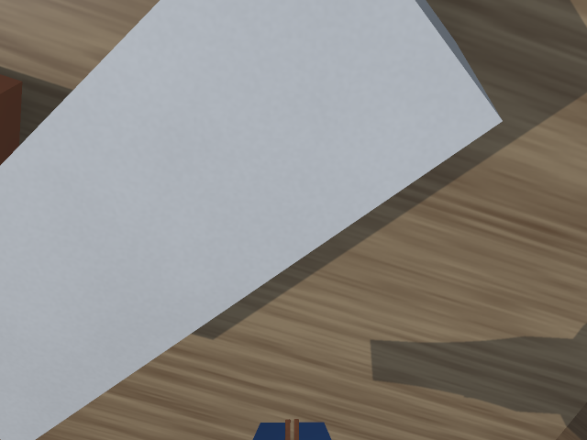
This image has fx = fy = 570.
Query: Tell me the distance from the viewpoint to the block at pixel [183, 191].
Result: around 7.3 centimeters
Query: In this image, is the spot at [357, 355] over 30 centimeters away from the camera?
Result: no
Query: How far off is the spot at [496, 305] from the block at pixel [183, 191]?
Result: around 8.1 centimeters
